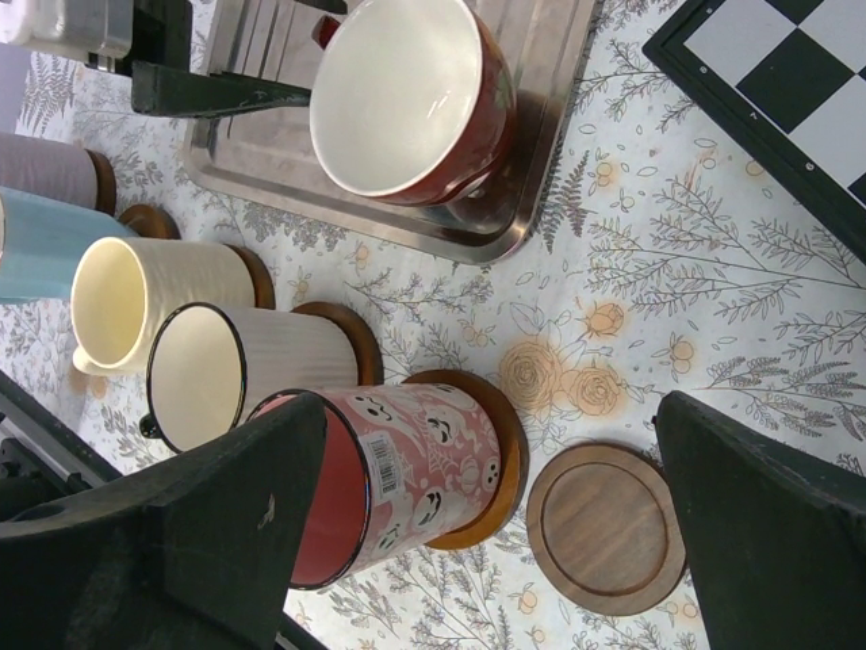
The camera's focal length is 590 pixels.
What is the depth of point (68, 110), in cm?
62.8
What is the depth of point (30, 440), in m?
0.621
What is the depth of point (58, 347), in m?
0.609
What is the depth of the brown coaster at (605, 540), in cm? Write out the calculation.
Actual size ≈ 9.0 cm
Edge pixels: (580, 445), (625, 615)
Size in the image = √((625 − 580)² + (615 − 445)²) = 176 px
Distance = focal length × actual size / size in the image = 590 × 9.0 / 176 = 30.2 cm
